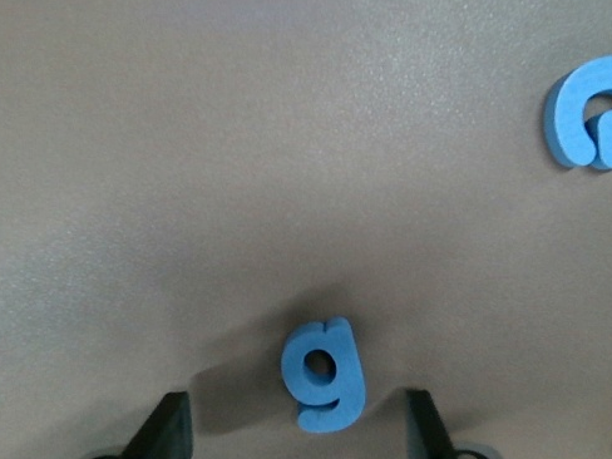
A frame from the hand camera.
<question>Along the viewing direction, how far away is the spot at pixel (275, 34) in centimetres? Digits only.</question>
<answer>14.0</answer>
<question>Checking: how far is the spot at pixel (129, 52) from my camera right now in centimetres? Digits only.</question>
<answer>14.4</answer>
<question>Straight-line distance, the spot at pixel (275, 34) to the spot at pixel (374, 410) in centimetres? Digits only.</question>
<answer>11.8</answer>
